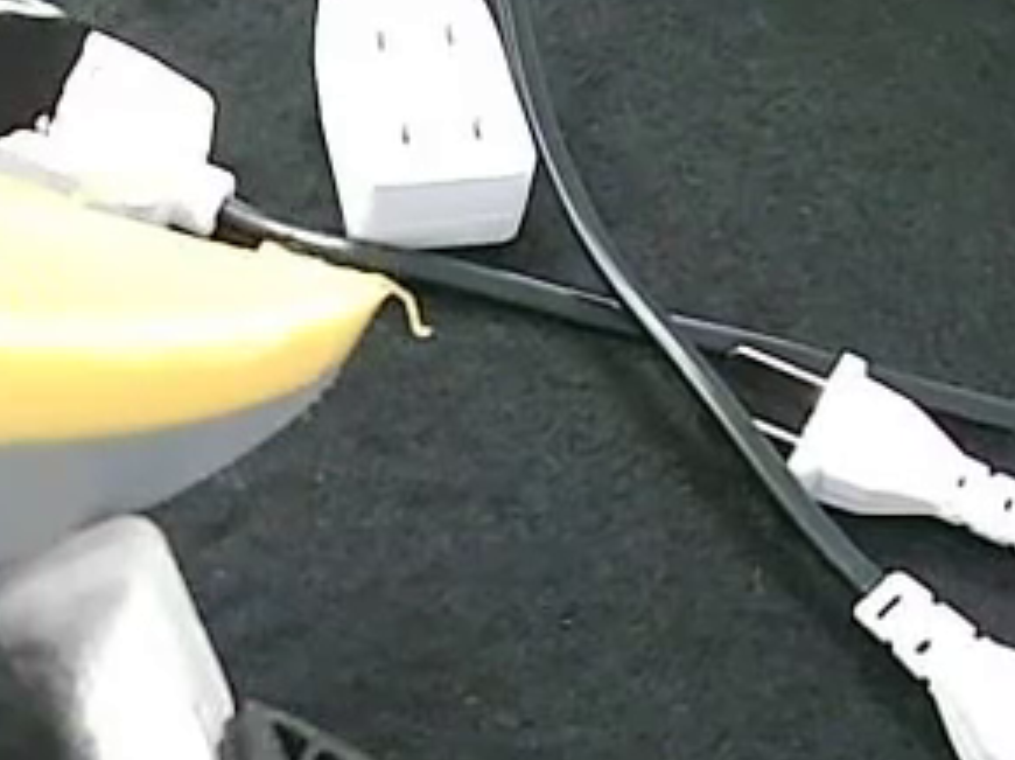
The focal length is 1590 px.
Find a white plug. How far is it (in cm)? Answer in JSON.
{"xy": [869, 450], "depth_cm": 23.5}
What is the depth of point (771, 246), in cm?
26.7
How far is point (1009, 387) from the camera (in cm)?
25.5
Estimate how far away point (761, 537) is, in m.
0.238
